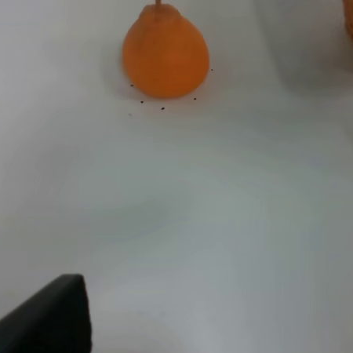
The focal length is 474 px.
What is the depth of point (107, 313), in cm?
36.4
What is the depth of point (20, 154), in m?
0.450
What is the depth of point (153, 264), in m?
0.384
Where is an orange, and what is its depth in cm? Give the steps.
Location: (165, 52)
Endpoints: (132, 26), (197, 86)
Size in the image = sqrt((197 - 132)^2 + (86 - 26)^2) = 88 px
True size: about 8.0 cm
Distance from the camera = focal length * true size / size in the image = 474 * 8.0 / 88 = 43.1 cm
